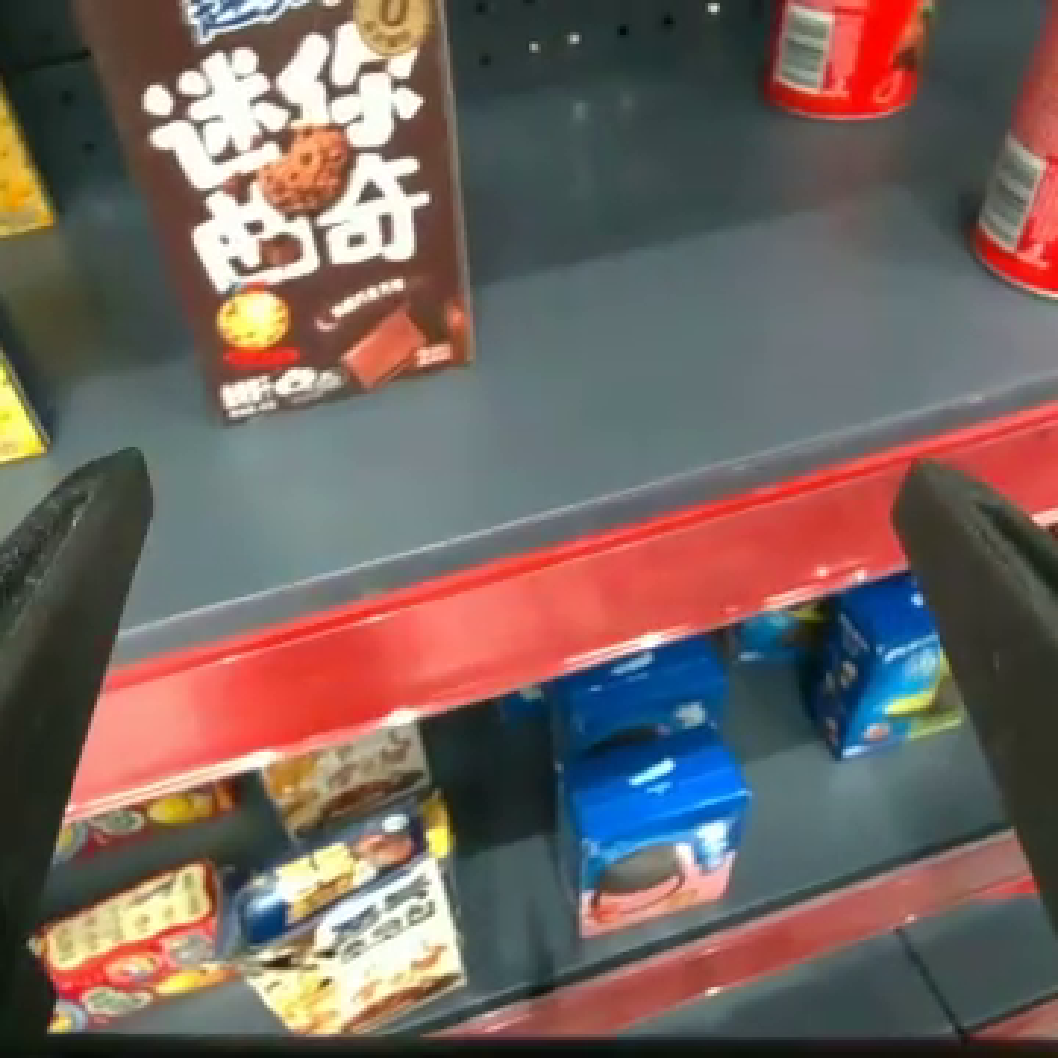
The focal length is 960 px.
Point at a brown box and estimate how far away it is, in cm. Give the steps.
Position in the image: (280, 101)
Edge pixels: (153, 211), (457, 181)
Size in pixels = sqrt((457 - 153)**2 + (211 - 181)**2) = 305 px
True size ~ 8.8 cm
Depth = focal length * true size / size in pixels = 960 * 8.8 / 305 = 27.7 cm
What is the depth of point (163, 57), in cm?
23.9
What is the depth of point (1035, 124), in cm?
30.7
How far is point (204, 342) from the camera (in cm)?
29.7
